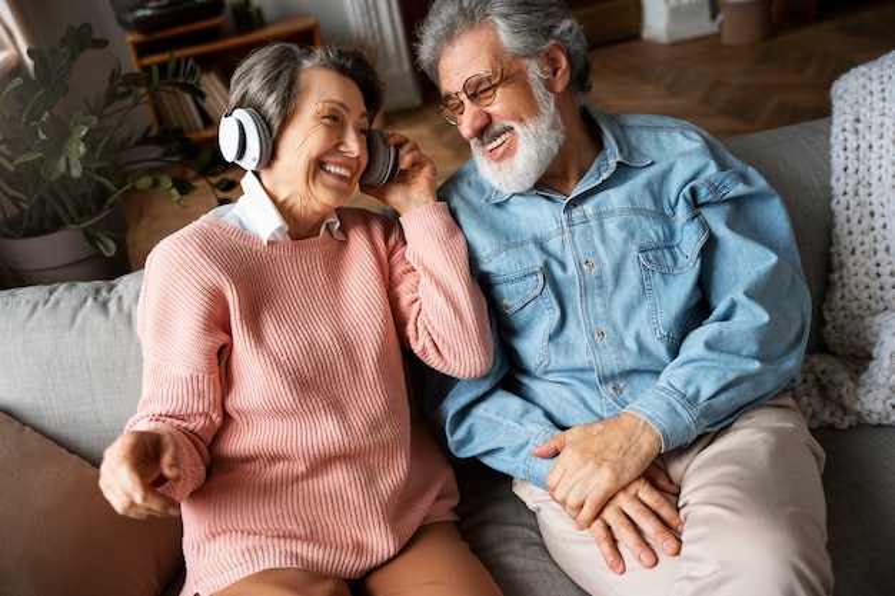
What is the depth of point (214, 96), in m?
4.504
